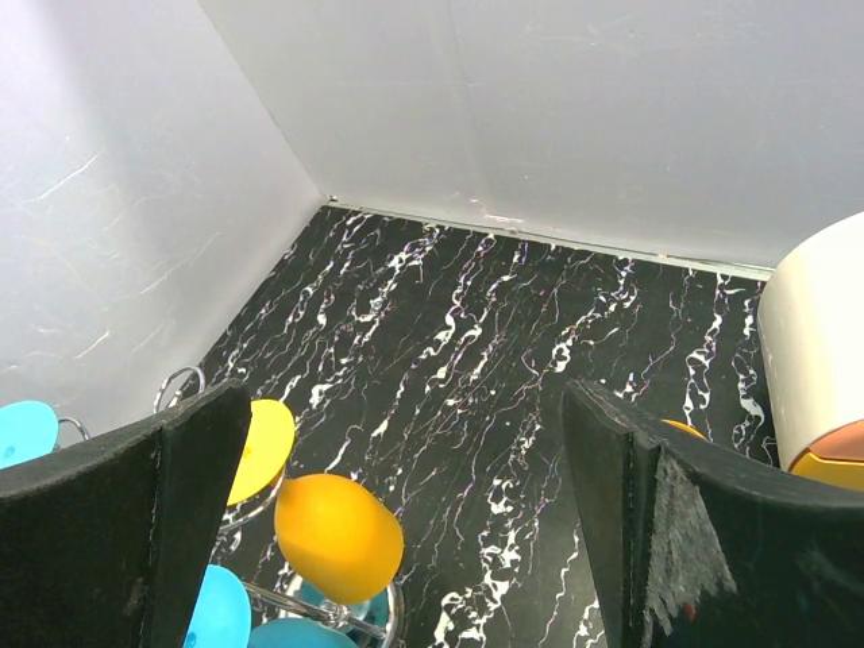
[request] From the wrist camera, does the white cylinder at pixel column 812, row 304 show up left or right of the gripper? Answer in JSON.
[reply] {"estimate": "right"}
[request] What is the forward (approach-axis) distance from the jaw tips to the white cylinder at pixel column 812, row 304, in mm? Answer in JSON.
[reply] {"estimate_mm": 179}
